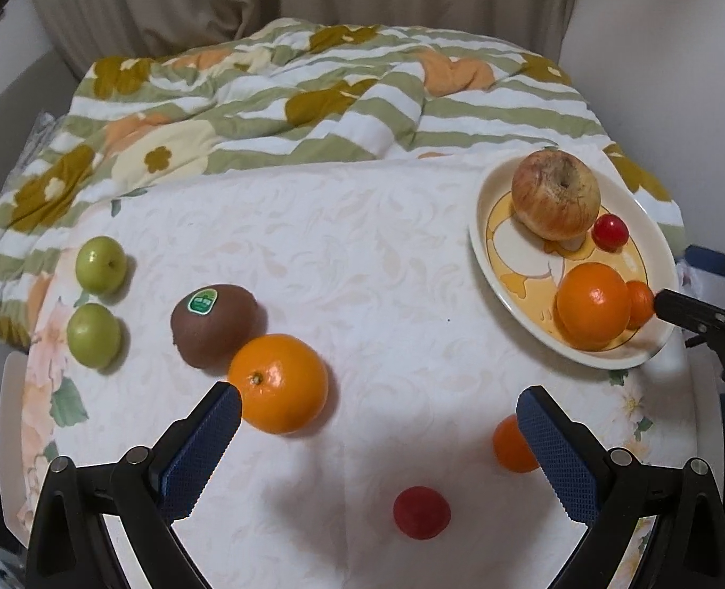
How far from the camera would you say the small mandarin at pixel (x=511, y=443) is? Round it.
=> 16 cm.
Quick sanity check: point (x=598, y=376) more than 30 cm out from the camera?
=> No.
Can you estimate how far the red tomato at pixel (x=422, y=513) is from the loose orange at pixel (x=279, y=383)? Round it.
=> 10 cm.
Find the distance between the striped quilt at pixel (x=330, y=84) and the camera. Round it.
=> 65 cm.
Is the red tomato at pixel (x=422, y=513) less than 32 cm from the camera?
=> Yes.
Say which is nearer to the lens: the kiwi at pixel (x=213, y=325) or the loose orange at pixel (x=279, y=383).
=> The loose orange.
